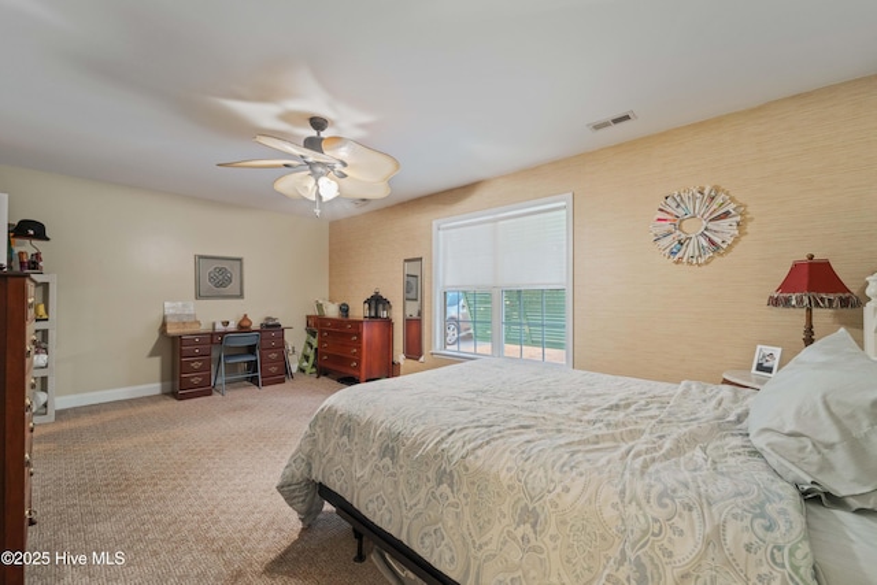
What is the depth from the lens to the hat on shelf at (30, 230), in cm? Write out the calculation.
Opposite edges: (10, 232), (48, 236)
Real size parallel to the image plane ≈ 37.6 cm
Apparent size = √((48 − 10)² + (236 − 232)²) = 38 px
Focal length ≈ 370 px
Depth = focal length × real size ÷ apparent size = 370 × 37.6 ÷ 38 = 366.1 cm
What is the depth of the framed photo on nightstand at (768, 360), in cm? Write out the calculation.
Opposite edges: (769, 345), (763, 375)
Real size parallel to the image plane ≈ 19.1 cm
Apparent size = √((769 − 763)² + (375 − 345)²) = 31 px
Depth = focal length × real size ÷ apparent size = 370 × 19.1 ÷ 31 = 228.0 cm
